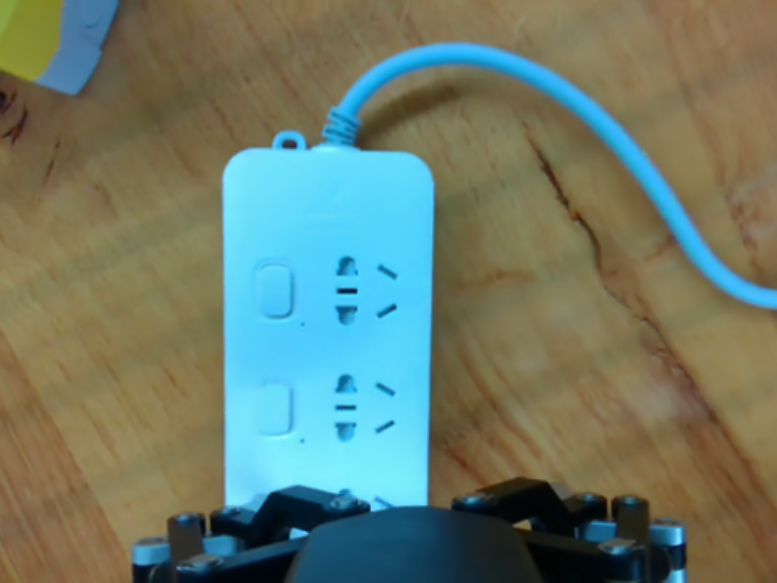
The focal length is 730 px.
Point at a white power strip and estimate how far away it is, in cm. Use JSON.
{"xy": [329, 208], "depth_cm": 25.5}
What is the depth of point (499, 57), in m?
0.26
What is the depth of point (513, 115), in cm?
28.2
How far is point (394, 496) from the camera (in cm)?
27.0
